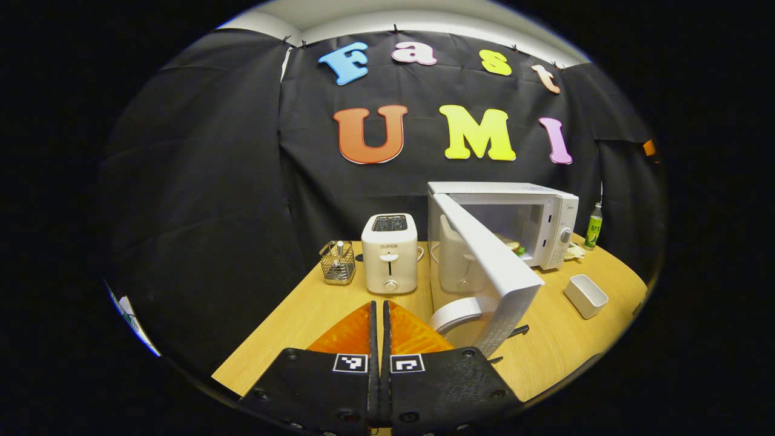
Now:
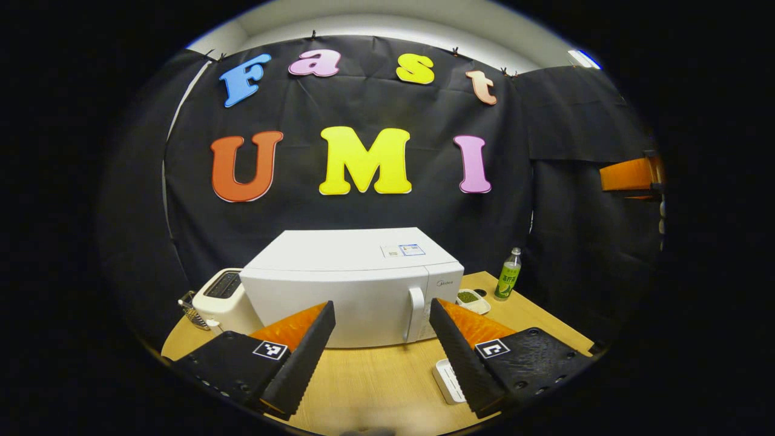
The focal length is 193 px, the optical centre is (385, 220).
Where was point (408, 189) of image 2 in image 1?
[513, 157]
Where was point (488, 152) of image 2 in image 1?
[565, 132]
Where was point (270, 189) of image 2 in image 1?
[401, 152]
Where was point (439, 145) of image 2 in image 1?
[529, 124]
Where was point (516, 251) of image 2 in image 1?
[598, 204]
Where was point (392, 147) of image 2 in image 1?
[497, 124]
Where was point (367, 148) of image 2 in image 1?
[478, 123]
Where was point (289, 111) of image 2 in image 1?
[406, 90]
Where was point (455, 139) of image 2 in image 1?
[540, 120]
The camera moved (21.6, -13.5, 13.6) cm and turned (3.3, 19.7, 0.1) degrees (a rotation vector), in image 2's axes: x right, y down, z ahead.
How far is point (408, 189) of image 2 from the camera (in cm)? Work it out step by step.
Match in image 1: (513, 157)
Lens distortion: too large to triangulate
Depth by eye ≈ 73.0 cm
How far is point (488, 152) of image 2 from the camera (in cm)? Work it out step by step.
Match in image 1: (565, 132)
Lens distortion: too large to triangulate
Depth by eye ≈ 75.5 cm
